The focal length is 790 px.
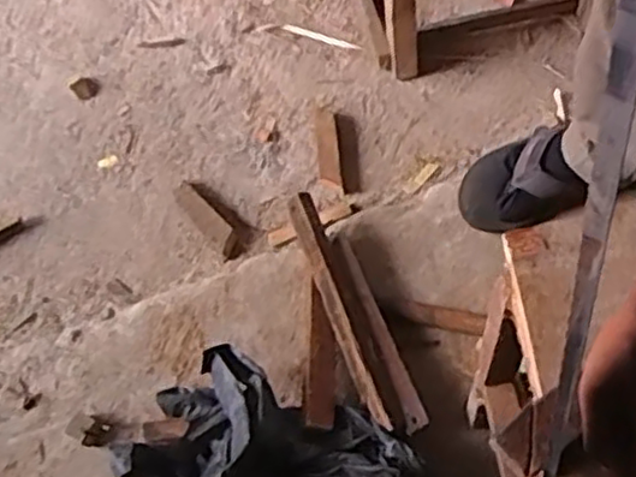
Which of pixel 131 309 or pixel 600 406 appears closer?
pixel 600 406

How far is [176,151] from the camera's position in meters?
1.115

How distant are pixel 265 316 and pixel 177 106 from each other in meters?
0.363

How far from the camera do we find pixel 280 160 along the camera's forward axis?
110.0cm

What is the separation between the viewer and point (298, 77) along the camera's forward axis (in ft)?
3.774

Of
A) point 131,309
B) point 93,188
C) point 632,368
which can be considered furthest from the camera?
point 93,188

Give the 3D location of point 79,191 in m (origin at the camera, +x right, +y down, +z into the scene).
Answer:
(-0.313, -0.060, 1.104)

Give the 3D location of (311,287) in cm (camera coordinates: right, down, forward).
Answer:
(-0.6, 5.9, 93.9)

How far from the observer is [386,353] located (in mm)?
878

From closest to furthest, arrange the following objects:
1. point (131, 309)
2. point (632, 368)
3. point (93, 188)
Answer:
point (632, 368), point (131, 309), point (93, 188)

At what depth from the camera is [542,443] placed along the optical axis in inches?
16.98

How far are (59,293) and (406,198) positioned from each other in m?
0.459

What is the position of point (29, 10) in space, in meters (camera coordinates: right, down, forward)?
(-0.418, -0.332, 1.251)

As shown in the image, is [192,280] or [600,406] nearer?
[600,406]

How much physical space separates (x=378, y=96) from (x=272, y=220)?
0.237 m

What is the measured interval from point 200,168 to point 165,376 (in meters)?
0.304

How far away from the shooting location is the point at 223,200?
1075mm

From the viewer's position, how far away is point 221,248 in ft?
3.341

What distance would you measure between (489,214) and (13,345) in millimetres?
600

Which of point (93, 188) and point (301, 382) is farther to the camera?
point (93, 188)

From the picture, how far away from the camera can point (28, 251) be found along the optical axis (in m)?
1.069

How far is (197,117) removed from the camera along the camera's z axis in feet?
3.747

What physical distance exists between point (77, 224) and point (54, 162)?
10.3cm
